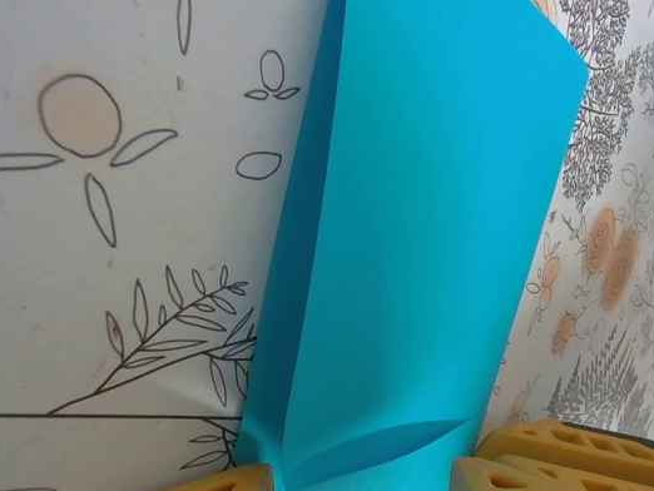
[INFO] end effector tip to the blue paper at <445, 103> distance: 7.7 cm
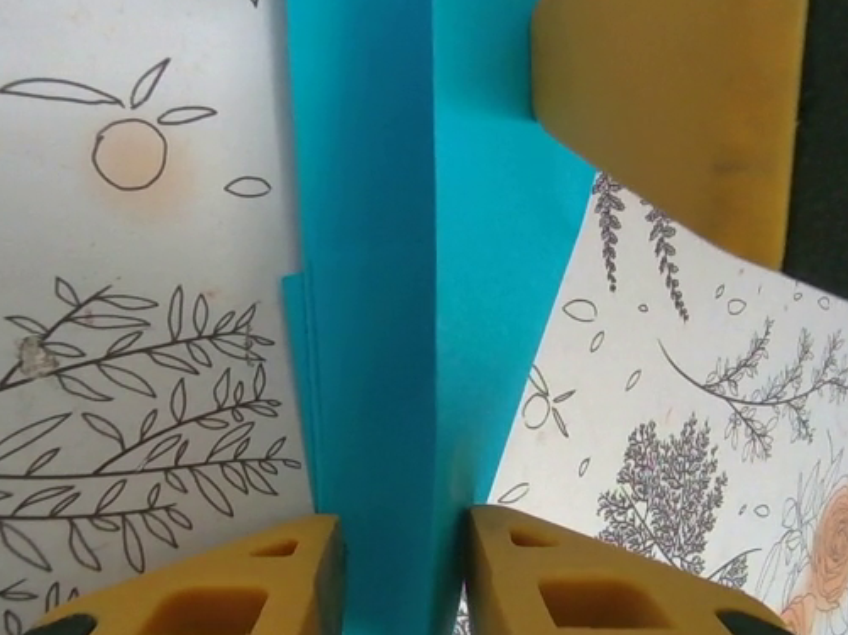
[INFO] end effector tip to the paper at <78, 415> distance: 4.6 cm
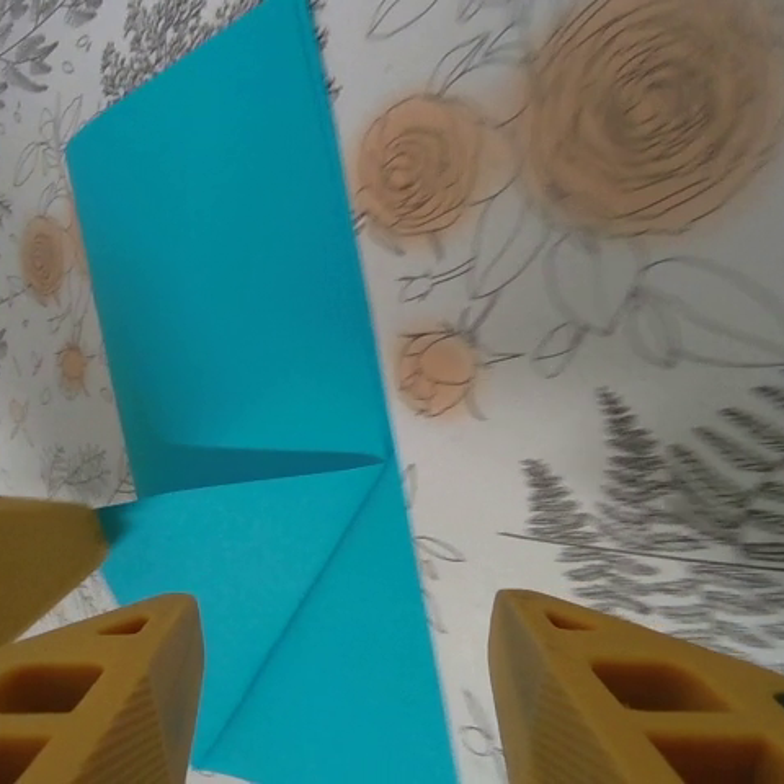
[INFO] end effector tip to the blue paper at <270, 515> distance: 7.4 cm
